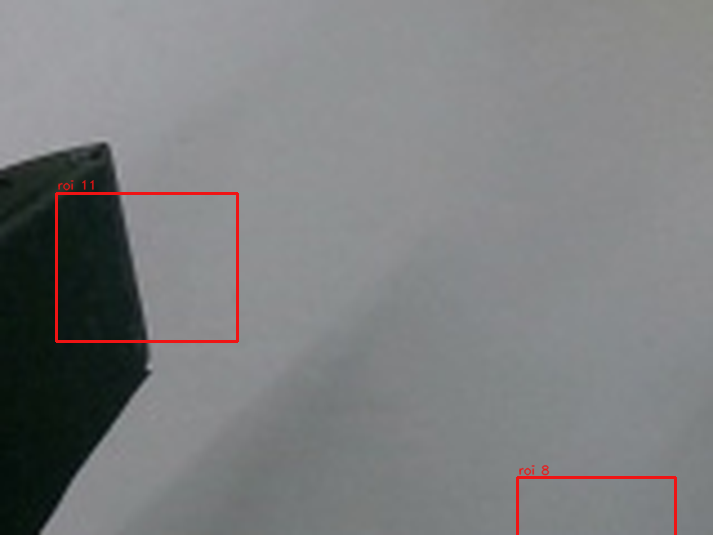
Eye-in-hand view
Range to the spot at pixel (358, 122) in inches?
5.4
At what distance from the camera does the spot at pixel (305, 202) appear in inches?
5.3
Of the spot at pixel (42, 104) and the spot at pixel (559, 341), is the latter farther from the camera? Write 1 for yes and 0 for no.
0
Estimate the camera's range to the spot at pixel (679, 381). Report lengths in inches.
4.5
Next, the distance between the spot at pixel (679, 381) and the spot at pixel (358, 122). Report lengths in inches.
2.2
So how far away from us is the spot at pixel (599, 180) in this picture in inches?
4.9
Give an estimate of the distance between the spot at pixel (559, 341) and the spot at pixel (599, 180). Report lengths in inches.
0.9
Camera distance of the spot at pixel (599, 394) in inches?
4.5
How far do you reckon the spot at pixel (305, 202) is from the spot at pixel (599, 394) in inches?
1.9
